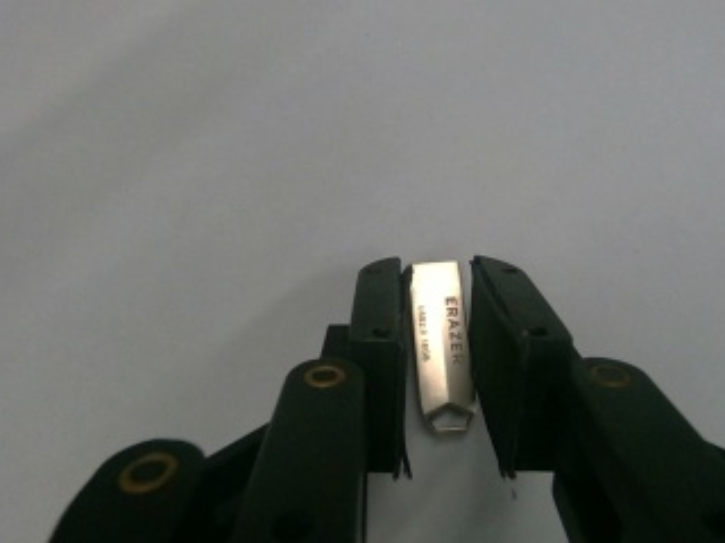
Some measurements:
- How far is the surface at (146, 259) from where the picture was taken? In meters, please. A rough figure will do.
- I'd say 0.12 m.
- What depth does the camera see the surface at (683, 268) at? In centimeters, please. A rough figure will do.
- Roughly 12 cm from the viewpoint.
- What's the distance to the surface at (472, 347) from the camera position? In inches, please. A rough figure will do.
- 4 in or so.
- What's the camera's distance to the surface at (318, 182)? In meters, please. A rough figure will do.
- I'd estimate 0.13 m.
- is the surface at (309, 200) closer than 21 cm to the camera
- yes
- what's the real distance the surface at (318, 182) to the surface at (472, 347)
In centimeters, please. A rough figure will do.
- 6 cm
